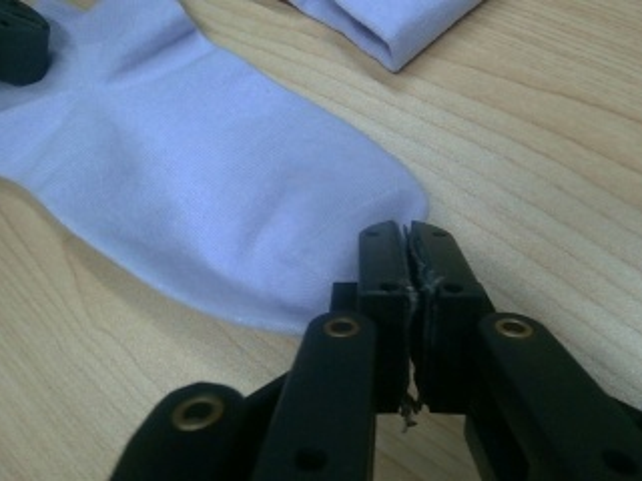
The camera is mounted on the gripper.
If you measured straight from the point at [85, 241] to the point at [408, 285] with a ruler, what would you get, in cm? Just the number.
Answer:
11
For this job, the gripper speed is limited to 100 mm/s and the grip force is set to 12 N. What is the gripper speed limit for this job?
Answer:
100 mm/s
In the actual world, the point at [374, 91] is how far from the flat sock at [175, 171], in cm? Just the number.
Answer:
7
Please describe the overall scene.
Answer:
A black gripper with its jaws together is positioned at the end of a light purple sock lying on a pale wood-grain surface. Another piece of fabric of a similar colour is partly visible at the top, and part of a dark object appears at the upper left.
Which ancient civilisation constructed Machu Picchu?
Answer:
The Inca civilisation
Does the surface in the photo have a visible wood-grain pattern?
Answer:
Yes, it does.
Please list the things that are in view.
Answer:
In view are a lavender sock, another piece of lavender fabric, a black gripper, part of another black object and a wood-grain surface.
